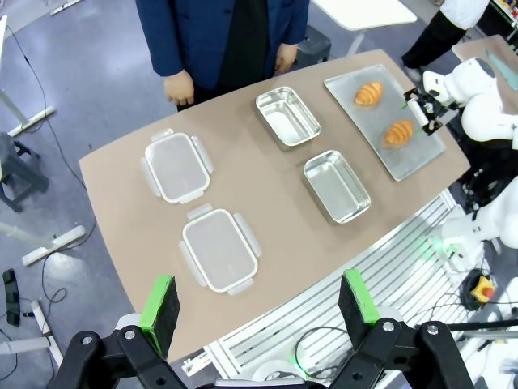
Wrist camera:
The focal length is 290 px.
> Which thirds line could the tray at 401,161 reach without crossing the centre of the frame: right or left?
Right
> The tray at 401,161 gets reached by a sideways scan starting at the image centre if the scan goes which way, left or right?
Right
